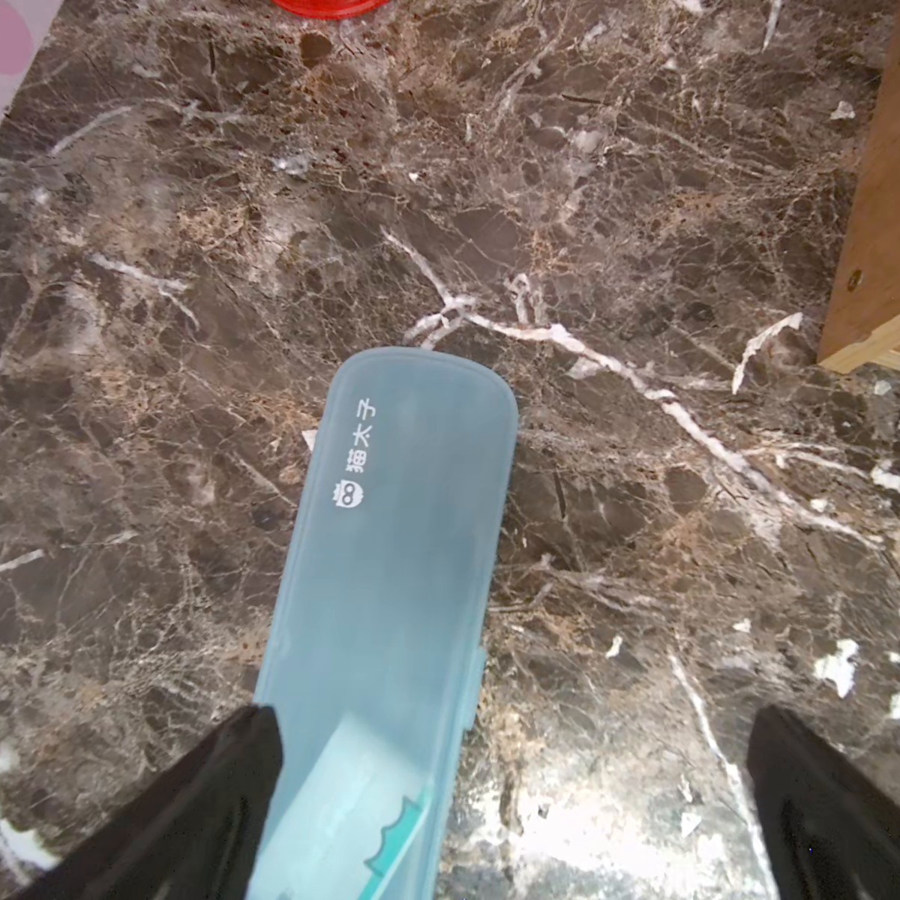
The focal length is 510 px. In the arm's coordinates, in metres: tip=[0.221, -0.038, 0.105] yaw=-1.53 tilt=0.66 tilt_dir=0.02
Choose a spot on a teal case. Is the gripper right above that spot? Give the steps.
Teal case: at (370, 682)
Spot straight below the gripper: (509, 642)
Error right in the picture ≈ -0.048 m
Error up in the picture ≈ -0.010 m
Picture right, in the arm's axes = (cos(yaw), sin(yaw)) = (cos(-1.53), sin(-1.53)) = (0.041, -0.999)
Picture up, in the arm's axes = (-sin(yaw), cos(yaw)) = (0.999, 0.041)
Move = error right · picture right + error up · picture up = -0.048 · (0.041, -0.999) + (-0.010) · (0.999, 0.041) = (-0.012, 0.048) m
Target = tip + move = (0.221, -0.038) + (-0.012, 0.048) = (0.209, 0.010) m
Length of the move = √((-0.012)² + 0.048²) = 0.049 m
Lined up (within 0.02 m)? 0.049 ≥ 0.02, so no
